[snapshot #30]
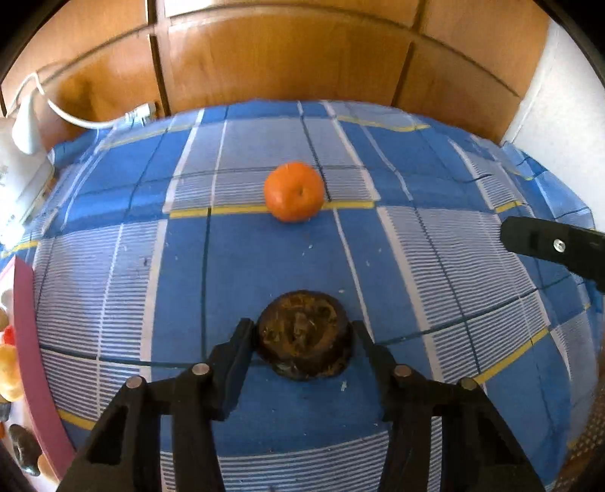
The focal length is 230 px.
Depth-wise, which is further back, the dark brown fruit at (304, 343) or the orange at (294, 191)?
The orange.
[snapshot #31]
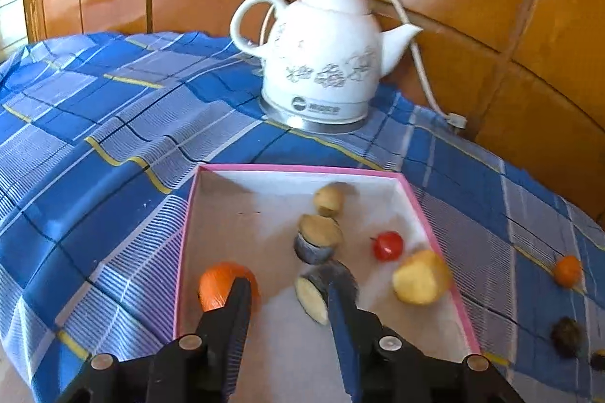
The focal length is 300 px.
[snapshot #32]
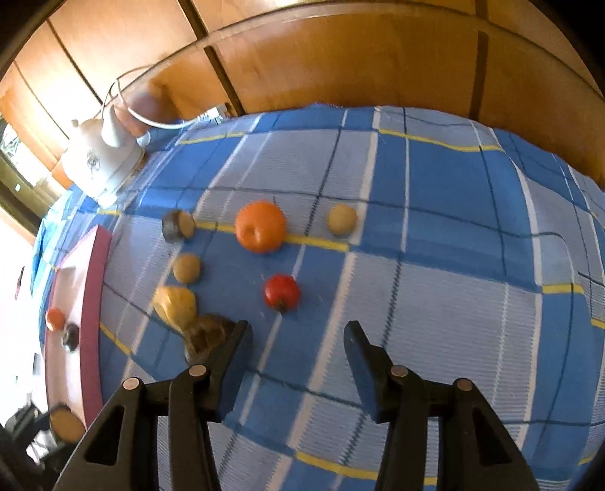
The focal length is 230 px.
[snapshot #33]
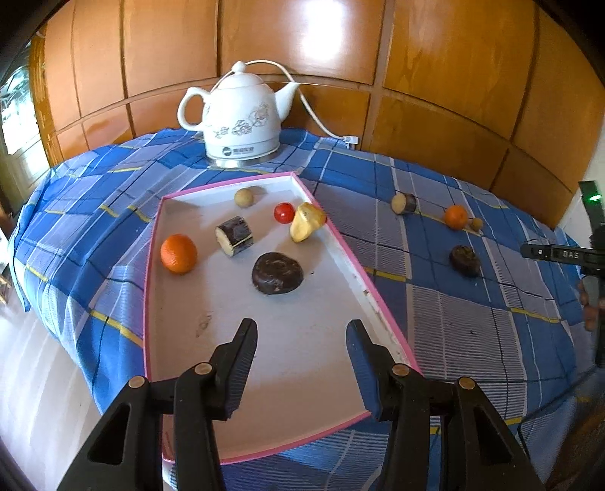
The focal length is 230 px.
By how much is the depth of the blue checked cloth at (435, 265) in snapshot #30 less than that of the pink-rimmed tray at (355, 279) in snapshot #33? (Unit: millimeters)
51 mm.
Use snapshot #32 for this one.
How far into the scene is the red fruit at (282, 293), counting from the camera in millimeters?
154 mm.
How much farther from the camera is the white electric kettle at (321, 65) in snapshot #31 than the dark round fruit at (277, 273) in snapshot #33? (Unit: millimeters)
102 mm.
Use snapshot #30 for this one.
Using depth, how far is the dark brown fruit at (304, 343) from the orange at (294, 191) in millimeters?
91 mm.
